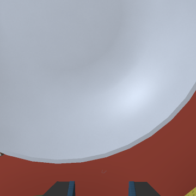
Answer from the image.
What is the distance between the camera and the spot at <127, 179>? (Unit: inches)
10 inches.
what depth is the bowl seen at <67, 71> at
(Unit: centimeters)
21 centimeters.
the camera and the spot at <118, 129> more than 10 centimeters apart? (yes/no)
Yes.
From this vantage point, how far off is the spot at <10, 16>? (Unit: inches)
8 inches.
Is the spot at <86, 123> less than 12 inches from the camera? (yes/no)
Yes.
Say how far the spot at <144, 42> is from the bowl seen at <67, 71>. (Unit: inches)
2 inches.
